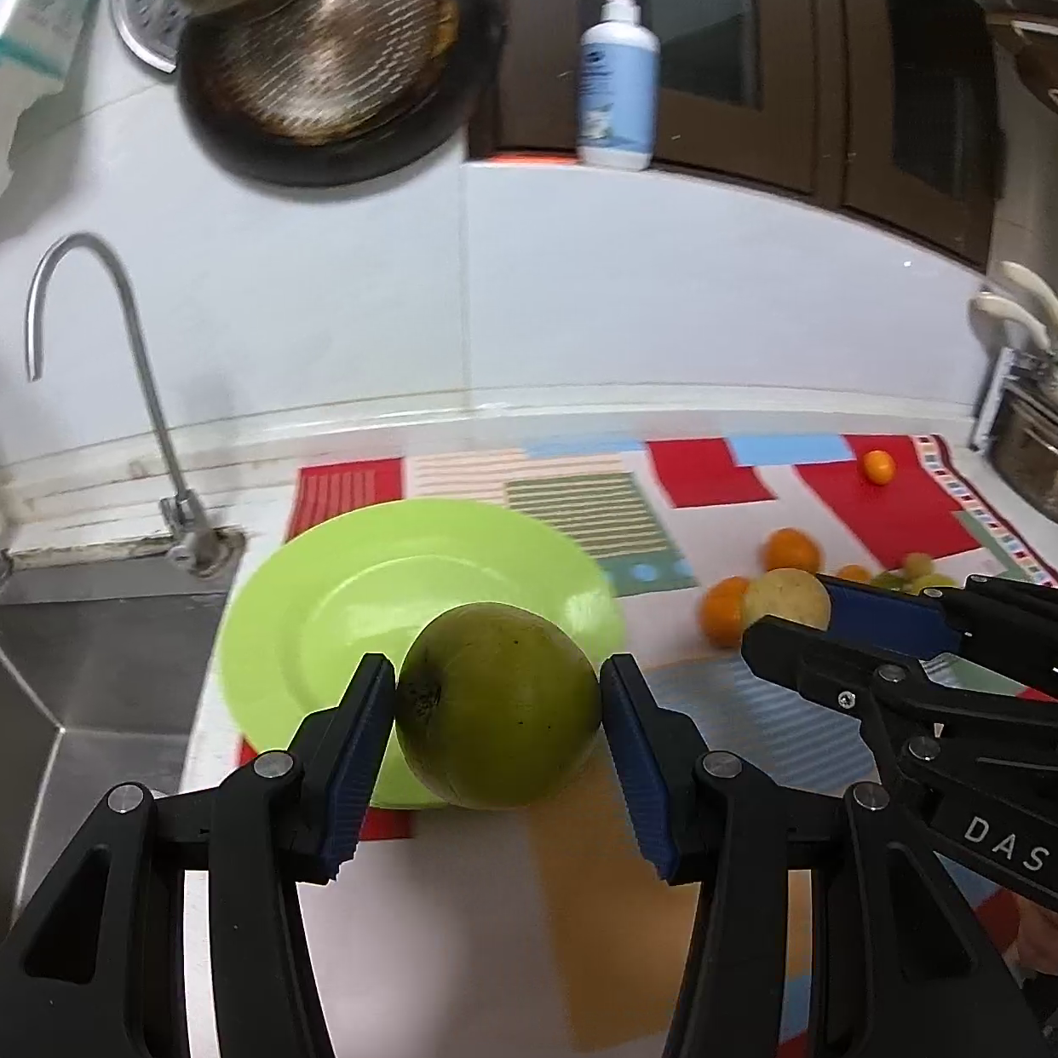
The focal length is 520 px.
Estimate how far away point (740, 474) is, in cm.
42.5
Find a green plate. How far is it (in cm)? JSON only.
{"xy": [367, 577], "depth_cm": 31.8}
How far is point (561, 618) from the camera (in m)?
0.28
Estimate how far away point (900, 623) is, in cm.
12.2
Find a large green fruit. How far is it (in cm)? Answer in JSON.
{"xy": [500, 704], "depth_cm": 9.9}
